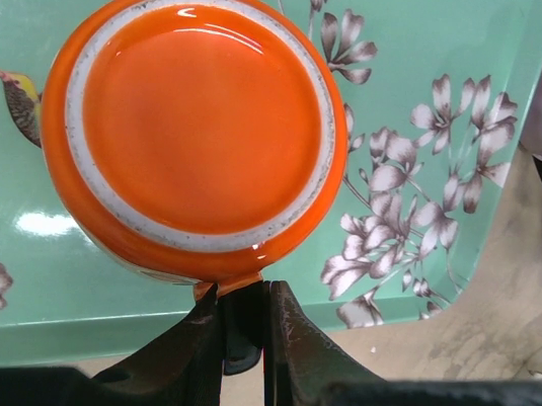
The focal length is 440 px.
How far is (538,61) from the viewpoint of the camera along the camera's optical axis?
301 millimetres

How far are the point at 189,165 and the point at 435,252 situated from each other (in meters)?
0.27

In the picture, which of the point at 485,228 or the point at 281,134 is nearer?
the point at 281,134

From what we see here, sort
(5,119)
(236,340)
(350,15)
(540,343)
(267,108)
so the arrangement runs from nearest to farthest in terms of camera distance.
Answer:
(236,340), (267,108), (5,119), (350,15), (540,343)

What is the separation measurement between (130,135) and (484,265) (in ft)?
1.17

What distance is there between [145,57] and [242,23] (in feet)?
0.09

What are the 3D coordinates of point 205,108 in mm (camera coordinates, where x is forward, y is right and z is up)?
(112, -17, 24)

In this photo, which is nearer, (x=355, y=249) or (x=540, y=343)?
(x=355, y=249)

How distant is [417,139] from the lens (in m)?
0.28

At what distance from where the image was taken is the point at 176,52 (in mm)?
113

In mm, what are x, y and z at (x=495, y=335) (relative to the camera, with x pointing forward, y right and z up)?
(423, 223, -132)

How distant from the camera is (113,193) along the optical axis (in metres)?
0.10

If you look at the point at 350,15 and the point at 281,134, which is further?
the point at 350,15

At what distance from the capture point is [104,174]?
0.342 ft

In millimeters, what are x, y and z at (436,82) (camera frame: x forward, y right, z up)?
(278, 105, 77)

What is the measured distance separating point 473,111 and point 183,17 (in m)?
0.25

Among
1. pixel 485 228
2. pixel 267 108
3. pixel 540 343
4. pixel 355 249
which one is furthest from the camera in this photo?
pixel 540 343

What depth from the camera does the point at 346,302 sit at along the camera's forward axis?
0.981 ft

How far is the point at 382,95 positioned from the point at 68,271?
0.20 metres

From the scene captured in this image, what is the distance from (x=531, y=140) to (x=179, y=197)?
1.043 feet

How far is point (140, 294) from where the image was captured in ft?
0.74

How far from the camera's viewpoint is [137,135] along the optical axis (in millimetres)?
108

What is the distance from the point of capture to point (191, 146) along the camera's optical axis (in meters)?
0.11
